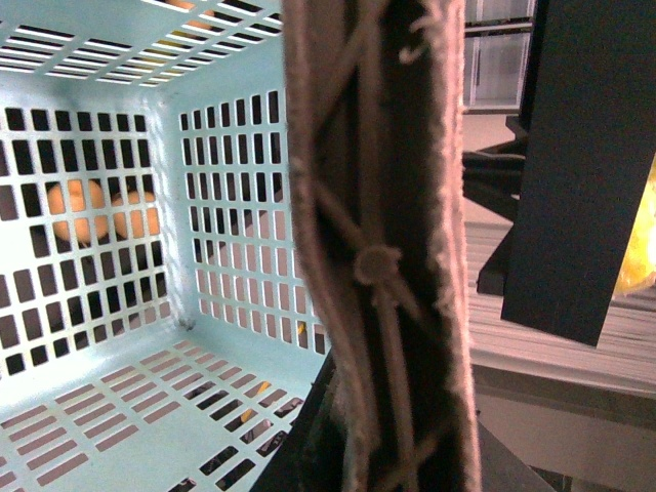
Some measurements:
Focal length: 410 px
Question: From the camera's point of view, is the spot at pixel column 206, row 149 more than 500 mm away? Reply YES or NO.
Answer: NO.

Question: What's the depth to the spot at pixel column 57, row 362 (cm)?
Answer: ~28.8 cm.

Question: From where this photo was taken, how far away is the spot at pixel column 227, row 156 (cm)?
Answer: ~31.8 cm.

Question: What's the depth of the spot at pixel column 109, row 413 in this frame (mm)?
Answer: ~268 mm.

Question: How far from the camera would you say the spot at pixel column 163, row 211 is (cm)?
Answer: ~33.8 cm.

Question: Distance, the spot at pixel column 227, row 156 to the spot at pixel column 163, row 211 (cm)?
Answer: ~7.4 cm.

